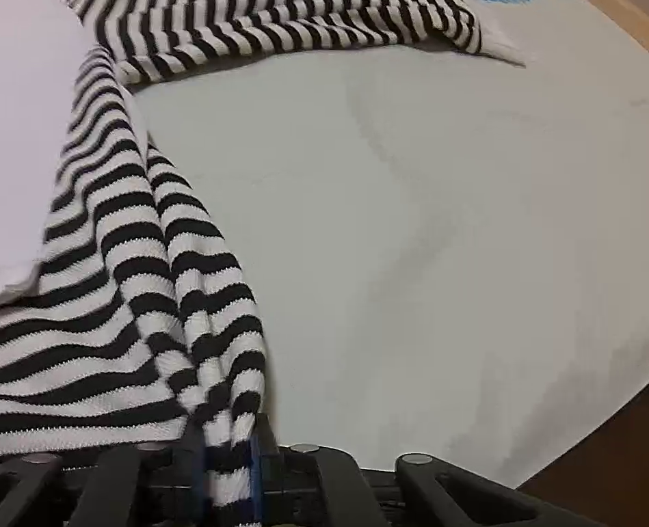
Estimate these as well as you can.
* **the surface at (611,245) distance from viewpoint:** 278mm
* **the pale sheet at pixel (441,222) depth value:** 257mm
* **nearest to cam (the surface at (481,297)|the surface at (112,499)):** the surface at (112,499)
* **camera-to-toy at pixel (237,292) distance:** not in view
